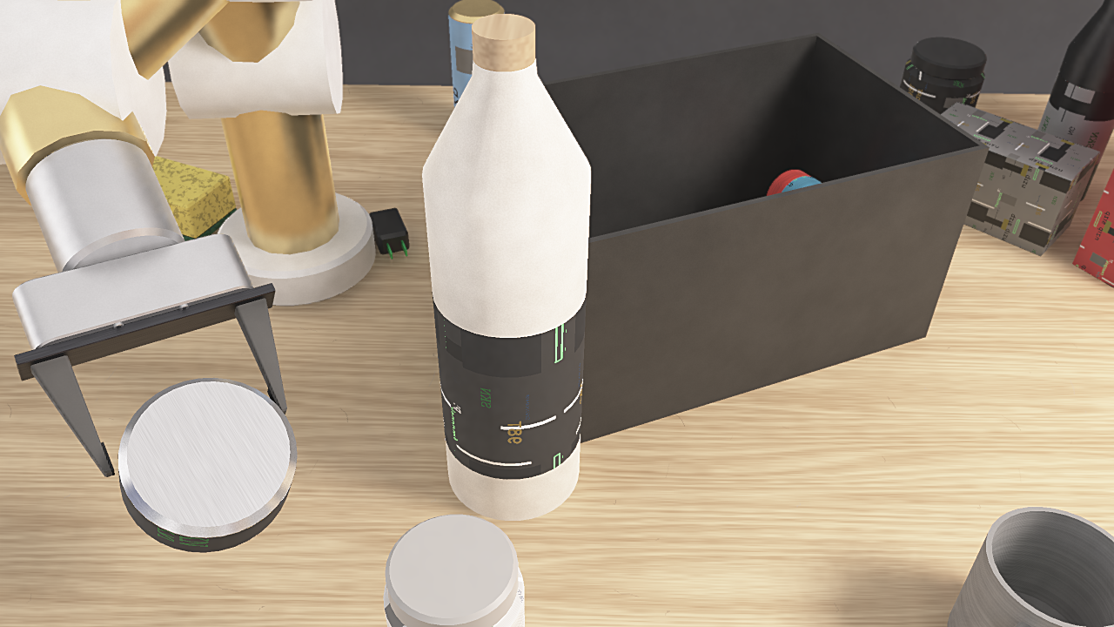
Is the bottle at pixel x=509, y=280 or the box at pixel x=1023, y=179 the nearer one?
That would be the bottle.
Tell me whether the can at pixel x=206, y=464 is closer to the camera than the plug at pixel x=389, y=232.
Yes.
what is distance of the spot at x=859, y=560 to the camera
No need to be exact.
I'd say 24 inches.
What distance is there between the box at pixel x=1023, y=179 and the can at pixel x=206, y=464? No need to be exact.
Best guess: 27 inches.
